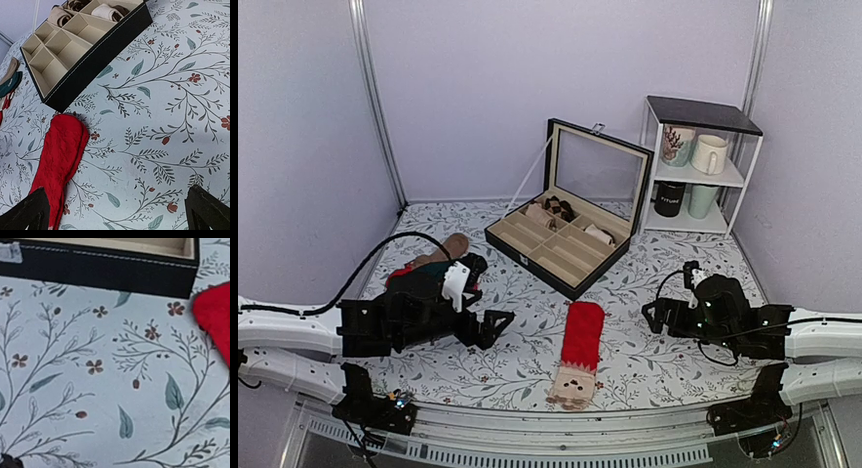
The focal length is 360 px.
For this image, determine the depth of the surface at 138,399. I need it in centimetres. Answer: 27.5
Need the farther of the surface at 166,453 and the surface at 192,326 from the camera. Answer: surface at 192,326
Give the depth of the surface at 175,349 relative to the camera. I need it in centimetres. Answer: 29.9
